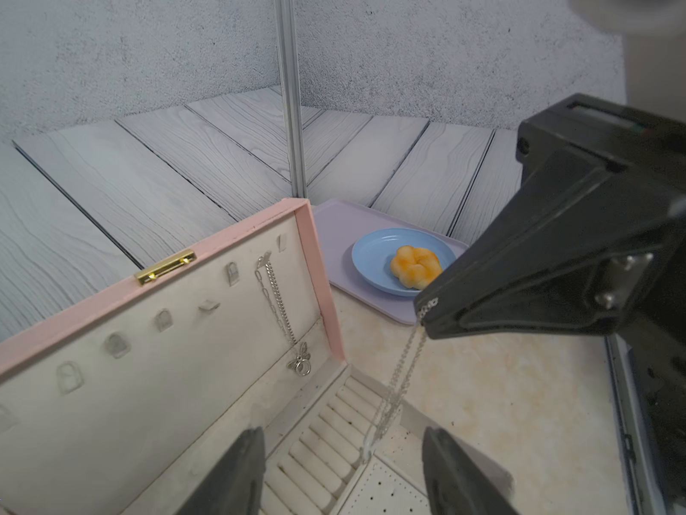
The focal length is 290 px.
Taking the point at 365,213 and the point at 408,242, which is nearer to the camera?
the point at 408,242

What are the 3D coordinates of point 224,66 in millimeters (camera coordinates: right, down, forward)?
(-239, -357, 589)

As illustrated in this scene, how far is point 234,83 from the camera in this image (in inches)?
24.00

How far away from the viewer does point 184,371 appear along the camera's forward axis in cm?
18.5

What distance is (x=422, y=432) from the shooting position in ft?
1.012

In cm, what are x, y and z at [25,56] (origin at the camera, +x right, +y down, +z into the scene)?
(-38.9, -23.0, 35.3)

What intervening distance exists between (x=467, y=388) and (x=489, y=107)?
47.1 centimetres

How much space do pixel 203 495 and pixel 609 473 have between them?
0.428 m

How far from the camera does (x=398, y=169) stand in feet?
2.245

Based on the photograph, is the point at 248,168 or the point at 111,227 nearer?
the point at 111,227

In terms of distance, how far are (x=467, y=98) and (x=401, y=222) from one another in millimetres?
251

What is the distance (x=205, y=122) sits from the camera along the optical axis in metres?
0.557

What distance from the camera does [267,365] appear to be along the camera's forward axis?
0.805 feet

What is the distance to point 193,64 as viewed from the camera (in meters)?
0.537

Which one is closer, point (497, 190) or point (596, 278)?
point (596, 278)

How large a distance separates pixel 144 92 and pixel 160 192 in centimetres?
14.9

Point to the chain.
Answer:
(397, 379)

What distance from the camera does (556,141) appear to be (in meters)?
0.114
